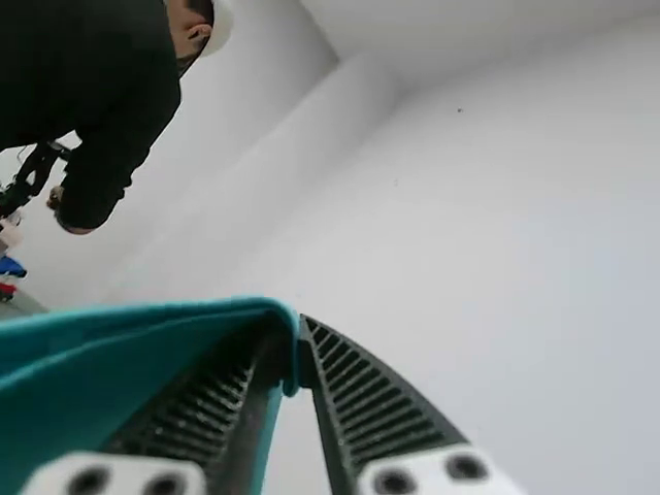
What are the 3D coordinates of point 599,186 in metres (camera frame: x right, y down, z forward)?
(0.321, -0.064, 0.547)

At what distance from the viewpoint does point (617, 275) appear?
439mm

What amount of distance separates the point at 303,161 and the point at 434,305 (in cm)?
92.9

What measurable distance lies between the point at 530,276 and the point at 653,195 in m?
0.144

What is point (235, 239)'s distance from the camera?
1.392 meters

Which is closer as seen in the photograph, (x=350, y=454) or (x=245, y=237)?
(x=350, y=454)

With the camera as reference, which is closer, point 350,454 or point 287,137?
point 350,454

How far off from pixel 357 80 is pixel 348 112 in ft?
0.399

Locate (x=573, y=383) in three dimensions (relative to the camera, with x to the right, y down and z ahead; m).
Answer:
(0.212, 0.121, 0.400)

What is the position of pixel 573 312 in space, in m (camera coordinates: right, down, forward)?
(0.237, 0.068, 0.446)

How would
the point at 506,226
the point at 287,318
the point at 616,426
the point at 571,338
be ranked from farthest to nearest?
the point at 506,226, the point at 571,338, the point at 616,426, the point at 287,318

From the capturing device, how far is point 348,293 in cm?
78.4

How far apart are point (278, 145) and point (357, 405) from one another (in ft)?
4.555

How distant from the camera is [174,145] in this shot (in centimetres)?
153.1

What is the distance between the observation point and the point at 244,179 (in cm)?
141.1

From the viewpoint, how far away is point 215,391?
96 millimetres

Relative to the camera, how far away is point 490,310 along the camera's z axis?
527 millimetres

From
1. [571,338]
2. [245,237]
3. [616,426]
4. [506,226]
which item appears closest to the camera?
[616,426]

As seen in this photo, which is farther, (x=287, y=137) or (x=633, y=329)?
(x=287, y=137)

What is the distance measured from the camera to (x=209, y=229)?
4.573 ft

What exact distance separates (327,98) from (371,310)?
97.7 cm

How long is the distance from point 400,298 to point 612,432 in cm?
33.7

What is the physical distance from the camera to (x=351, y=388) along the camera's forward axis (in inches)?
3.84
